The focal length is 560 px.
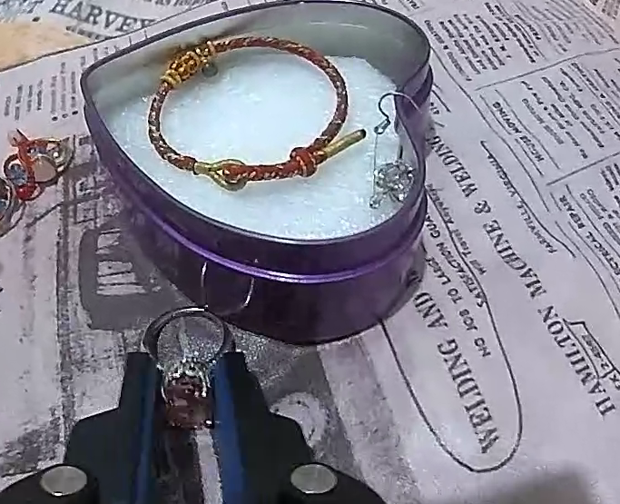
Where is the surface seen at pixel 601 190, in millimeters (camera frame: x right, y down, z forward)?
(94, -18, 161)

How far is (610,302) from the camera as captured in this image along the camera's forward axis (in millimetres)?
134

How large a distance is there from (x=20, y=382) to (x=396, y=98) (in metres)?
0.119

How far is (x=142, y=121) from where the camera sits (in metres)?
0.146

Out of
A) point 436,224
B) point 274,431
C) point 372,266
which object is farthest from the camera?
point 436,224

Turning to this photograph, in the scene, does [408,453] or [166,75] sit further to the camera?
[166,75]

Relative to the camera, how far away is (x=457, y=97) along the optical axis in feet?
0.600

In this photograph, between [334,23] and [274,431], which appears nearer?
[274,431]

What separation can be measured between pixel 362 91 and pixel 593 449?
0.361 feet

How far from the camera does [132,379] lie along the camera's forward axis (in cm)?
10.5

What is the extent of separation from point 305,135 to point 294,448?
0.270ft

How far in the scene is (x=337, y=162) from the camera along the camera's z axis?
0.137 meters

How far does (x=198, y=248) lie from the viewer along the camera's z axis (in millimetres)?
117

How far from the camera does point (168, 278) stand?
13.9 centimetres

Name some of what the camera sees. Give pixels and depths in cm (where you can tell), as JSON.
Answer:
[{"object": "purple heart-shaped tin", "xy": [321, 289], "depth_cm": 11.7}, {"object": "newspaper sheet", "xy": [603, 198], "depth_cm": 15.9}, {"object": "red-and-gold braided bracelet", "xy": [249, 125]}, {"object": "silver earring", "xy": [394, 171], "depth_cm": 13.0}, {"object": "pink stone", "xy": [187, 361], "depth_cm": 12.4}]

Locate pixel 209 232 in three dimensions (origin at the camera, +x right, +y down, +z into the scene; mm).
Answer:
(-21, -4, 113)

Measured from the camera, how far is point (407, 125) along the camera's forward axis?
136 mm

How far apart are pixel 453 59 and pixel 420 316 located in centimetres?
10.8
